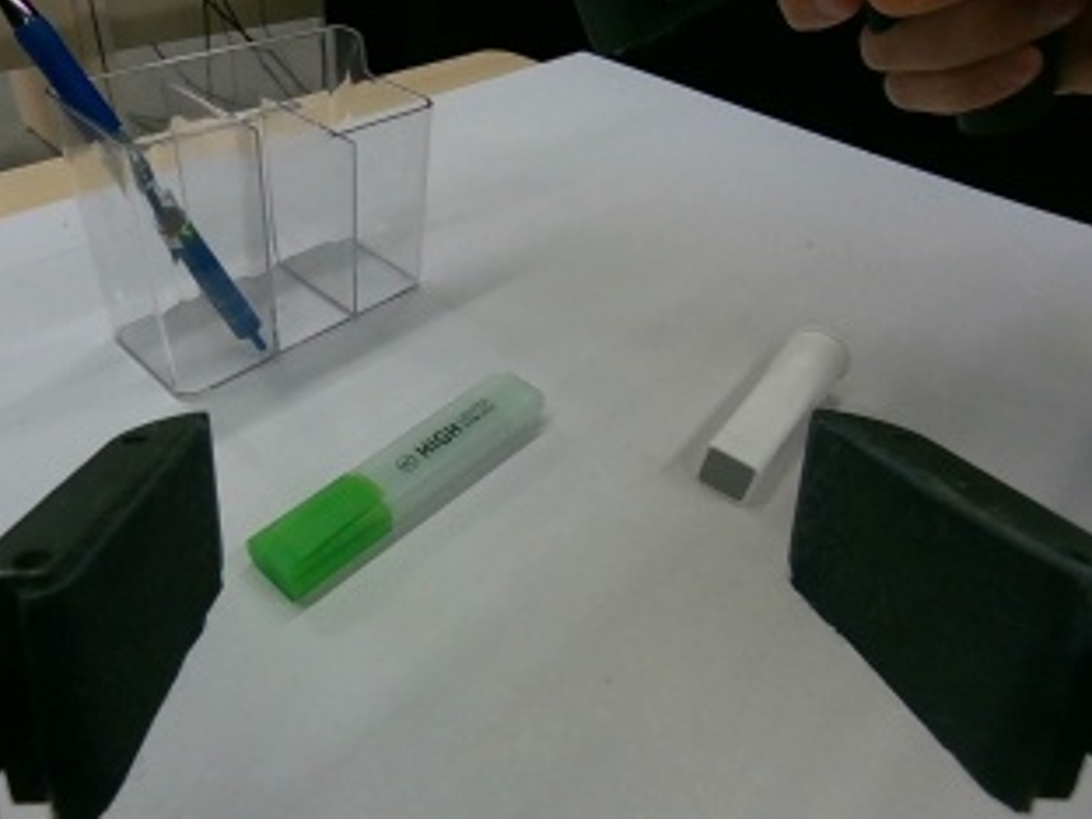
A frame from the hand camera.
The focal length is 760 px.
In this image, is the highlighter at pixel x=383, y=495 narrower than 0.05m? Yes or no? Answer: yes
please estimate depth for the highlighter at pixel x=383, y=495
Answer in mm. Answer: 242mm
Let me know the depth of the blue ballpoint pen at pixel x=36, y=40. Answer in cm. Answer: 23.8cm
